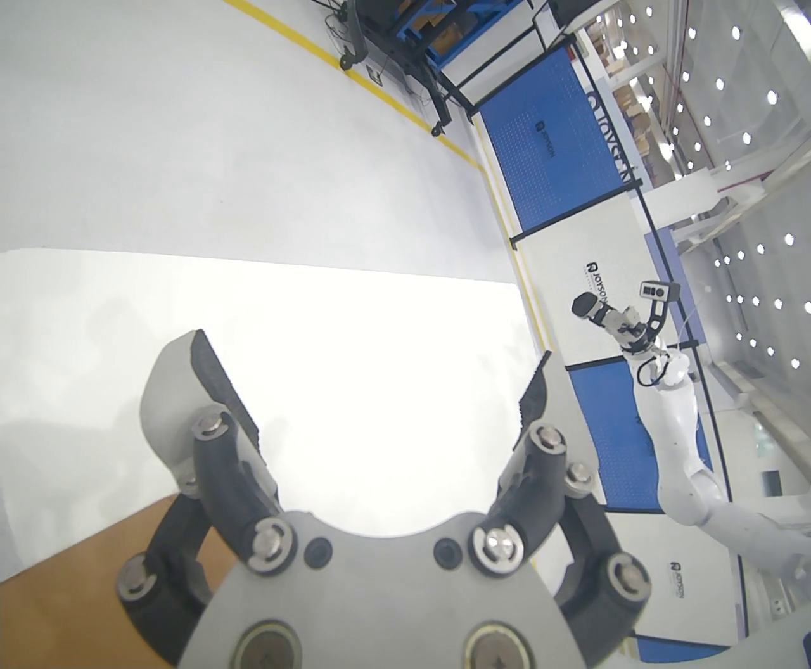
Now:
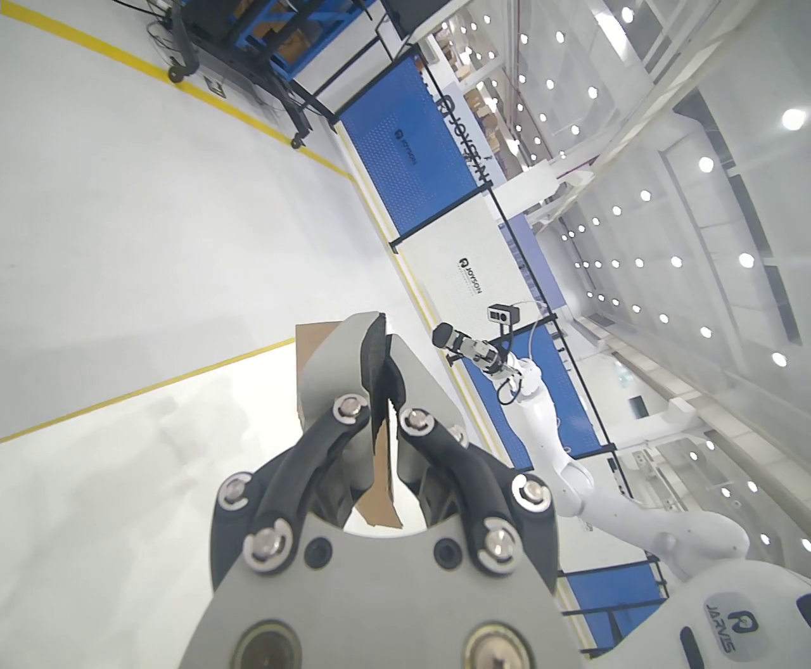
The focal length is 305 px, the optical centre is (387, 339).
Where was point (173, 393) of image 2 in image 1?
[377, 278]
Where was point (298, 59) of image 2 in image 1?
[449, 51]
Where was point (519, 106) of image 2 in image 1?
[679, 107]
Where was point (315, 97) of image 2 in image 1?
[459, 89]
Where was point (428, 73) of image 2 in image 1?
[582, 64]
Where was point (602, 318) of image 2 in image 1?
[750, 367]
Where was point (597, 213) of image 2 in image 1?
[764, 239]
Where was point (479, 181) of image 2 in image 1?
[625, 179]
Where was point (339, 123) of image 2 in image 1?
[478, 114]
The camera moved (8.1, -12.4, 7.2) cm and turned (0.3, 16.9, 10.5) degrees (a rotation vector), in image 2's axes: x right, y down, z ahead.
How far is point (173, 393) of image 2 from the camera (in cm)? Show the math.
In image 1: (377, 278)
Lens distortion: small
With the camera's turn undone = (377, 278) rotated by (-0.3, -16.9, -10.5) degrees = (272, 288)
Shift in y = 288 − 393 = -105 px
Pixels from centre = 288 − 339 = -51 px
Depth = (focal length × move down − pixels from centre × move ahead) / shift = (305 × (-12.4) − (-51) × 7.2) / (-105) = (-3782 − (-367.2)) / (-105) = -3414.8 / (-105) = 32.5 cm
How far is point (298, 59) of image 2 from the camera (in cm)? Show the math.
In image 1: (449, 51)
Lens distortion: too large to triangulate
Depth ≈ 238.3 cm
